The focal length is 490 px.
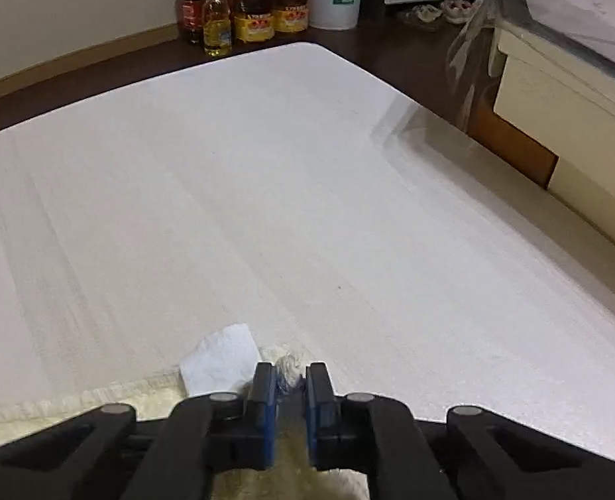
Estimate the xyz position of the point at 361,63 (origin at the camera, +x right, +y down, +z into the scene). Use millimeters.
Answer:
(212, -718, 1797)

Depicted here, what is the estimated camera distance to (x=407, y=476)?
6.6 cm

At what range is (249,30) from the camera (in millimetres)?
1824

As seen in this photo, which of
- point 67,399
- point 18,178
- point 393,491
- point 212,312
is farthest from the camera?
point 18,178

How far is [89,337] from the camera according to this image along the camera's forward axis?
189 millimetres

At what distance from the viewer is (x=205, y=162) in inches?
10.79

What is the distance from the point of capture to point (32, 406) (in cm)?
16.3

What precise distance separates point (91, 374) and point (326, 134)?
198mm

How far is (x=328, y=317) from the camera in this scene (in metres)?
0.20

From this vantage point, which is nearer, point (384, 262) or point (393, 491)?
point (393, 491)

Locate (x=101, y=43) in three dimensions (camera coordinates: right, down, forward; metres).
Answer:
(-0.824, -0.841, 1.741)

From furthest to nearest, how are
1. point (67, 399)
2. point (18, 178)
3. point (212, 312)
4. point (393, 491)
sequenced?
point (18, 178) → point (212, 312) → point (67, 399) → point (393, 491)

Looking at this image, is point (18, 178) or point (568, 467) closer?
point (568, 467)

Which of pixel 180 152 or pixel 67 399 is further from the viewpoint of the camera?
pixel 180 152

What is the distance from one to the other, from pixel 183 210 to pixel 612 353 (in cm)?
22.3

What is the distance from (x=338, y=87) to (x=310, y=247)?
0.17 metres

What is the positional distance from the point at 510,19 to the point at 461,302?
16.2cm

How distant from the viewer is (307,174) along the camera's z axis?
0.27 meters

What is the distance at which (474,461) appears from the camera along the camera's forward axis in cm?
7.2

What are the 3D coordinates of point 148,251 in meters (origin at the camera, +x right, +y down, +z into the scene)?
(-0.075, 0.001, 0.224)

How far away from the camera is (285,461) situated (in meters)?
0.14

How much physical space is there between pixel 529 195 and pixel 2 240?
0.977 feet

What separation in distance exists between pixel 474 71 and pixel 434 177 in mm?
83
